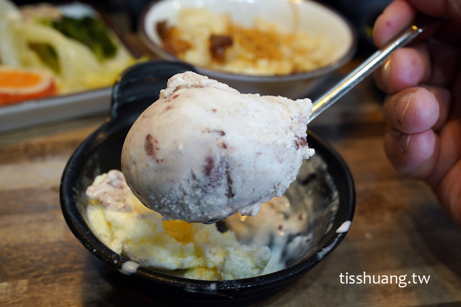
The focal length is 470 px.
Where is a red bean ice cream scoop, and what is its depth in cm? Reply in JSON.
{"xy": [214, 149], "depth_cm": 15.3}
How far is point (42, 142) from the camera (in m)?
0.267
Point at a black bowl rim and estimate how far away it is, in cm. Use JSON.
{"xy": [168, 279], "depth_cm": 15.2}
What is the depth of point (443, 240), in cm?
22.9
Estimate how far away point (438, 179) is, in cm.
22.8
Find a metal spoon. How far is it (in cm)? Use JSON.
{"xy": [366, 68], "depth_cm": 20.0}
